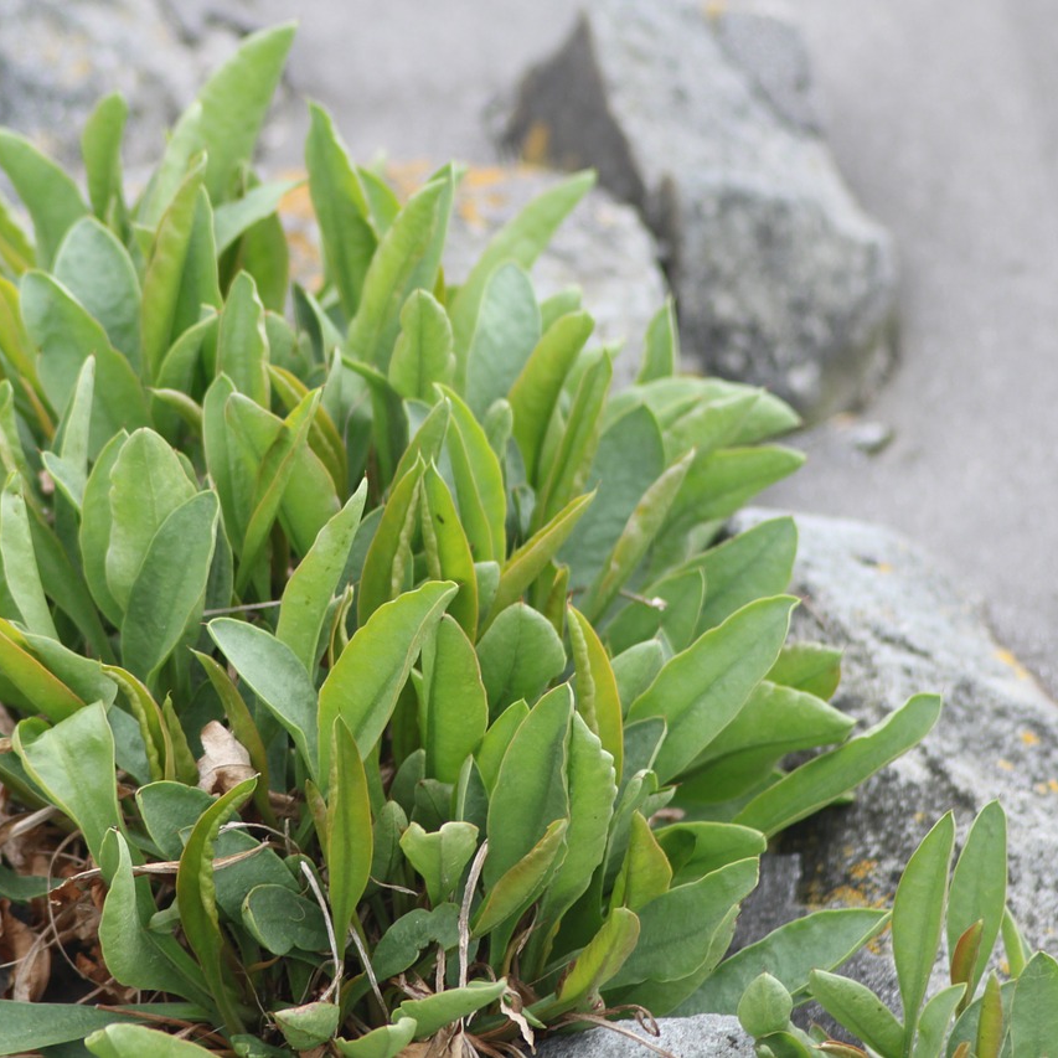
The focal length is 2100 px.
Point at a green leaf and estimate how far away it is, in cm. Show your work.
Pixel: (204, 899)
Opposite edges: (210, 808), (232, 1030)
Span in the image = sqrt((232 - 210)**2 + (1030 - 808)**2) = 223 px
Actual span ~ 8.0 cm
Distance = focal length * actual span / span in the image = 2100 * 8.0 / 223 = 75.3 cm
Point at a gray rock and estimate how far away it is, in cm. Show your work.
Pixel: (667, 1041)
Opposite edges: (538, 1047), (748, 1036)
Span in the image = sqrt((748 - 538)**2 + (1047 - 1036)**2) = 210 px
Actual span ~ 7.7 cm
Distance = focal length * actual span / span in the image = 2100 * 7.7 / 210 = 77.0 cm
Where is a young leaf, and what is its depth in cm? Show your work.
Pixel: (920, 920)
Opposite edges: (907, 1047), (949, 813)
Span in the image = sqrt((949 - 907)**2 + (1047 - 813)**2) = 238 px
Actual span ~ 8.9 cm
Distance = focal length * actual span / span in the image = 2100 * 8.9 / 238 = 78.5 cm
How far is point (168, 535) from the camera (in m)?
0.803
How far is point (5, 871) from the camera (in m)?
0.822
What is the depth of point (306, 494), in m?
0.849
